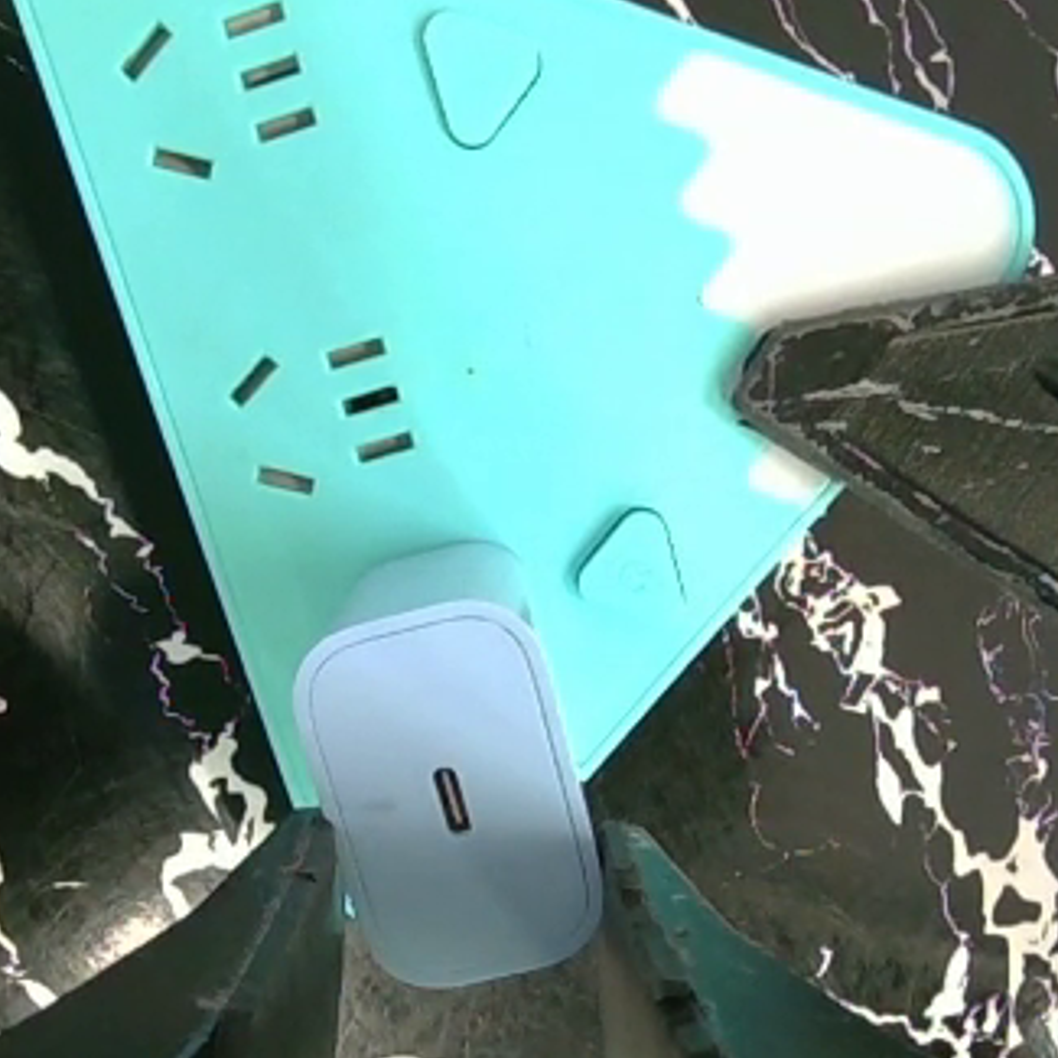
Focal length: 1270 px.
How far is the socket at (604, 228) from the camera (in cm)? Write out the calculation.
True size ≈ 10.5 cm
Edge pixels: (150, 384), (935, 115)
Size in the image = √((935 - 150)² + (384 - 115)²) = 830 px
Distance from the camera = focal length × true size / size in the image = 1270 × 10.5 / 830 = 16.1 cm
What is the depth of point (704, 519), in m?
0.168
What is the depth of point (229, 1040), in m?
0.084
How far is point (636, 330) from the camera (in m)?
0.161
